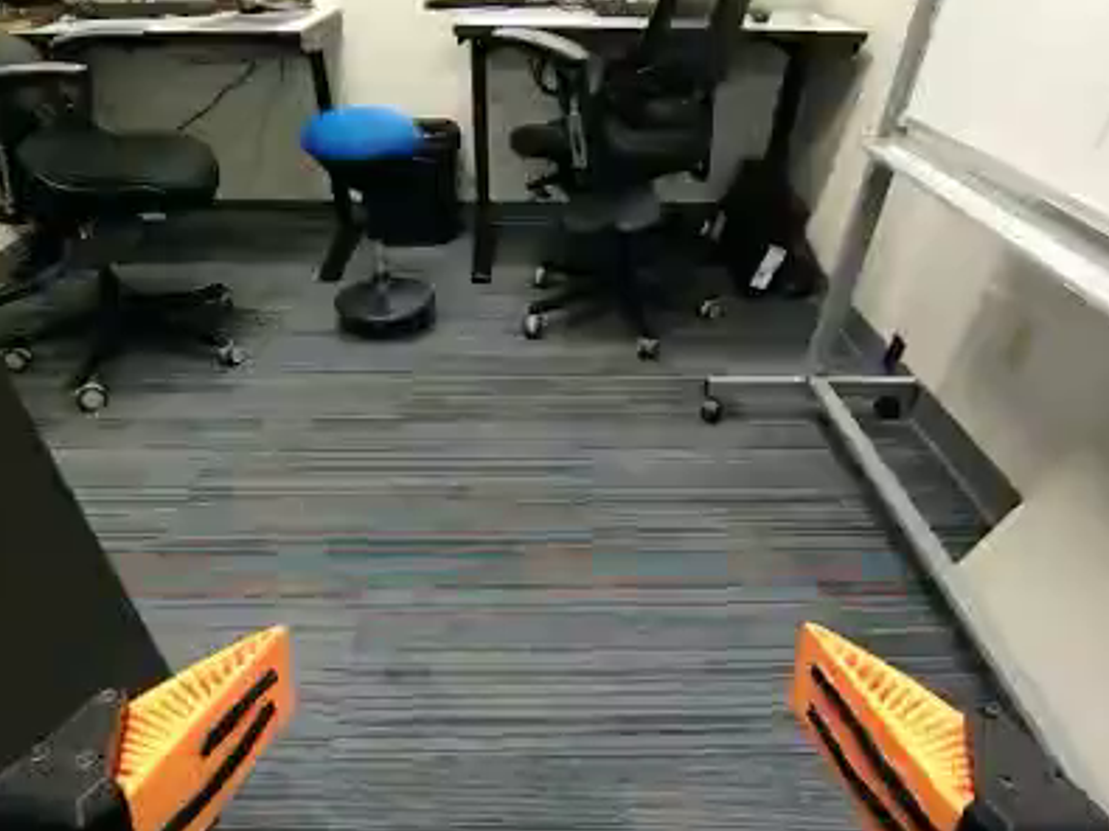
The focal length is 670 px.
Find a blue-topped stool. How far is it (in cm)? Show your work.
Location: (386, 155)
Edge pixels: (379, 108), (379, 335)
Apparent size = 335 - 108 = 227 px
Actual size ≈ 61.1 cm
Distance = focal length · actual size / apparent size = 670 · 61.1 / 227 = 180.3 cm
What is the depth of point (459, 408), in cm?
179.7
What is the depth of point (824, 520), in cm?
146.1
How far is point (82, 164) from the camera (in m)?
1.589
